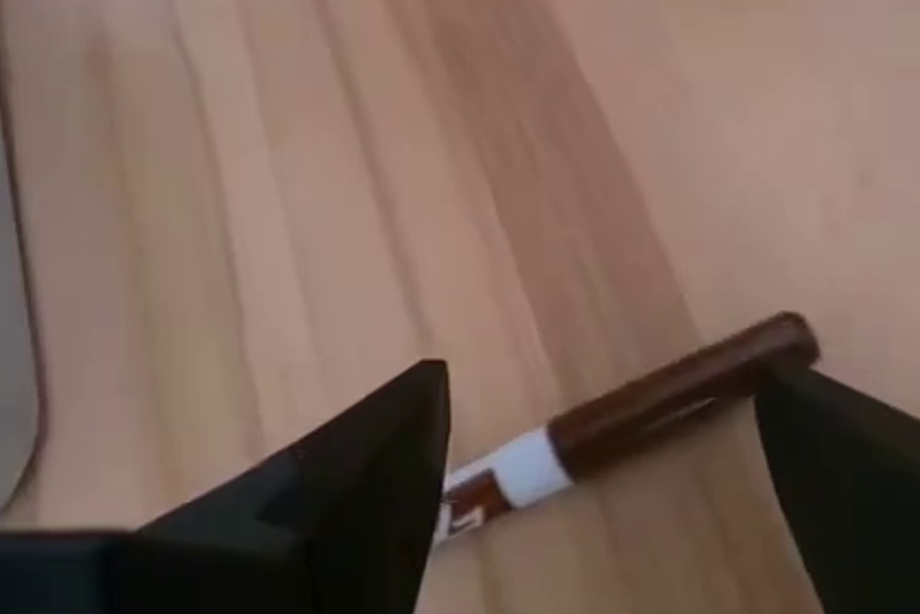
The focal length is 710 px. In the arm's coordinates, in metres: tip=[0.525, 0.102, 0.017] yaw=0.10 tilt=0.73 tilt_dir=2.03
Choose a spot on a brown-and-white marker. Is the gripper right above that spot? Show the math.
Brown-and-white marker: at (639, 416)
Going straight down, the gripper lands at: (623, 405)
Offset right in the image ≈ 0.002 m
Offset up in the image ≈ -0.001 m
Image right, in the arm's axes = (cos(yaw), sin(yaw)) = (cos(0.10), sin(0.10)) = (0.995, 0.100)
Image up, in the arm's axes = (-sin(yaw), cos(yaw)) = (-0.100, 0.995)
Move = offset right · image right + offset up · image up = 0.002 · (0.995, 0.100) + (-0.001) · (-0.100, 0.995) = (0.002, -0.001) m
Target = tip + move = (0.525, 0.102) + (0.002, -0.001) = (0.527, 0.101) m
Distance to move = √(0.002² + (-0.001)²) = 0.002 m
Lined up (within 0.02 m)? 0.002 < 0.02, so yes
